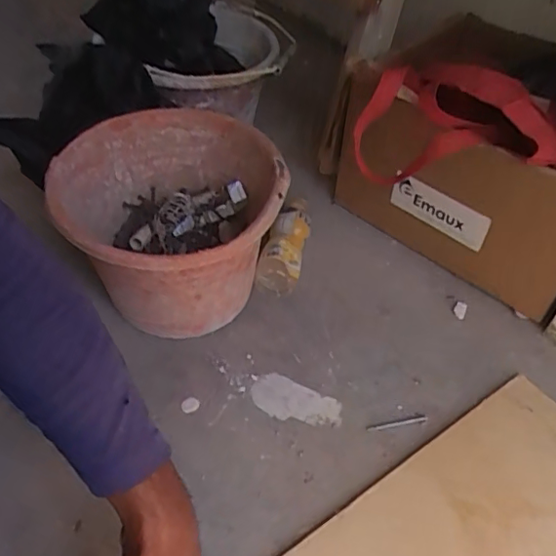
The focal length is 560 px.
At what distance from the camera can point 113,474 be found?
1.185 ft

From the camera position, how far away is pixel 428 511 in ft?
1.899

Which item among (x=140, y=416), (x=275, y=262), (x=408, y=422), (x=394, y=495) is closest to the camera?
(x=140, y=416)

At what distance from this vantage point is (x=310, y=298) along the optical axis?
0.780 meters

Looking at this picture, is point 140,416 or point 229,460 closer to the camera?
point 140,416

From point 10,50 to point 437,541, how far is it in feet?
3.498

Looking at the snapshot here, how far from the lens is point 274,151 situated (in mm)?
646

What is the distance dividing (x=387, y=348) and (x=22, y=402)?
18.54 inches

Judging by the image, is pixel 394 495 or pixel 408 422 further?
pixel 408 422

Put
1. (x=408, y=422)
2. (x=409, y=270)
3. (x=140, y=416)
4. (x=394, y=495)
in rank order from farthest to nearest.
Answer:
1. (x=409, y=270)
2. (x=408, y=422)
3. (x=394, y=495)
4. (x=140, y=416)

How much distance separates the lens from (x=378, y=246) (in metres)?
0.855

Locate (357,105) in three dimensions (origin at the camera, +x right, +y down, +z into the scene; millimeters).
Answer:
(111, -241, 776)

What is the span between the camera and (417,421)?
653mm

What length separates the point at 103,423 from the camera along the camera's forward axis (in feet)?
1.196

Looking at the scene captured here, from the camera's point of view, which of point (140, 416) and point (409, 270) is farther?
point (409, 270)

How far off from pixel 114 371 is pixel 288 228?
0.437 meters

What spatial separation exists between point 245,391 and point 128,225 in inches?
11.08

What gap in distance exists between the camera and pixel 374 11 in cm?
73.5

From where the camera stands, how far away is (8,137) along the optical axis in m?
0.682

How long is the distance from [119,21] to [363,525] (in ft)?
2.415

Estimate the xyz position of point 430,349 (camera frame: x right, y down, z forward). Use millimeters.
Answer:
(200, 94, 727)

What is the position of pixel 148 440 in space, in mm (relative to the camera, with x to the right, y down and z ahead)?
(-90, 113, 386)

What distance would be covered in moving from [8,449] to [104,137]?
377 mm
